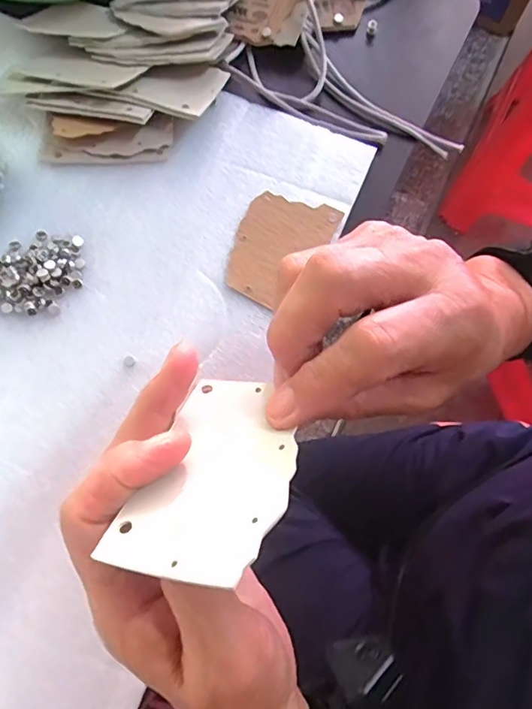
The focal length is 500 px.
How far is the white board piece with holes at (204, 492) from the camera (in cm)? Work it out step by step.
Opposite edges: (268, 383), (151, 576)
Real size ≈ 8.0 cm
Apparent size = √((268 − 151)² + (576 − 383)²) = 226 px
Depth = focal length × real size ÷ apparent size = 500 × 8.0 ÷ 226 = 17.7 cm
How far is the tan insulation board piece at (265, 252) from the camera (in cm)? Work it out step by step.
Opposite edges: (326, 204), (268, 309)
Real size ≈ 7.5 cm
Apparent size = √((326 − 268)² + (309 − 204)²) = 120 px
Depth = focal length × real size ÷ apparent size = 500 × 7.5 ÷ 120 = 31.2 cm
